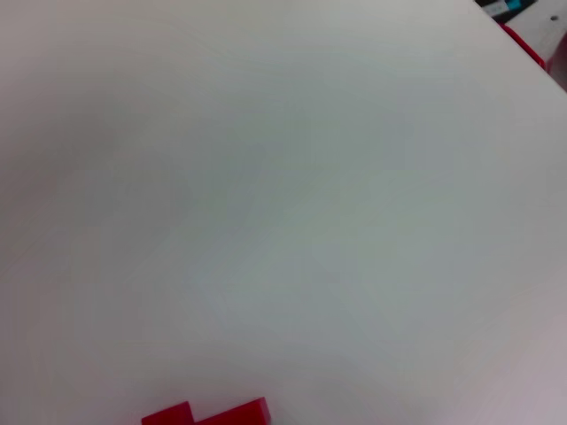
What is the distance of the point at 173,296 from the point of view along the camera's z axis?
23.7 cm

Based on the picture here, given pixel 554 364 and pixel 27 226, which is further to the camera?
pixel 27 226

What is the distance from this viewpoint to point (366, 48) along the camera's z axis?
0.251 meters

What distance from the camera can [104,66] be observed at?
268mm

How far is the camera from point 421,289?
0.733 ft

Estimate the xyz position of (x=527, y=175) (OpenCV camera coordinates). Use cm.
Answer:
(10.4, -1.7, 22.8)

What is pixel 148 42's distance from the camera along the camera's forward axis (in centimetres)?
26.8

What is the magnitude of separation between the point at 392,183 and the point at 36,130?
0.565ft

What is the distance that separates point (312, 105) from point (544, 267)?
0.120m

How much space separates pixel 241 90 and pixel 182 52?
3.7cm

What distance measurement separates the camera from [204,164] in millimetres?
249

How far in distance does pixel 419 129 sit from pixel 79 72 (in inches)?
6.58

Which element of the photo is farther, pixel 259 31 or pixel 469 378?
pixel 259 31

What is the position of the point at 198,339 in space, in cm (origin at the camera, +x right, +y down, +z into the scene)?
(-3.4, 5.3, 23.1)

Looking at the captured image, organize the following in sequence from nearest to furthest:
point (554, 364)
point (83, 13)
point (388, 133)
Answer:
1. point (554, 364)
2. point (388, 133)
3. point (83, 13)

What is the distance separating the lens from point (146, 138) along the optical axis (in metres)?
0.256

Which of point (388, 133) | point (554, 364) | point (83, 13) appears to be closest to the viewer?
point (554, 364)

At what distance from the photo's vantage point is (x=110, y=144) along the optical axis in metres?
0.258

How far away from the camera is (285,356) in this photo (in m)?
0.225

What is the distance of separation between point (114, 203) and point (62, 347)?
0.067 m

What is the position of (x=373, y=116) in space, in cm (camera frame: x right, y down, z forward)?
(4.3, -4.5, 24.3)

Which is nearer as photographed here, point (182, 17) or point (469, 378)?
point (469, 378)
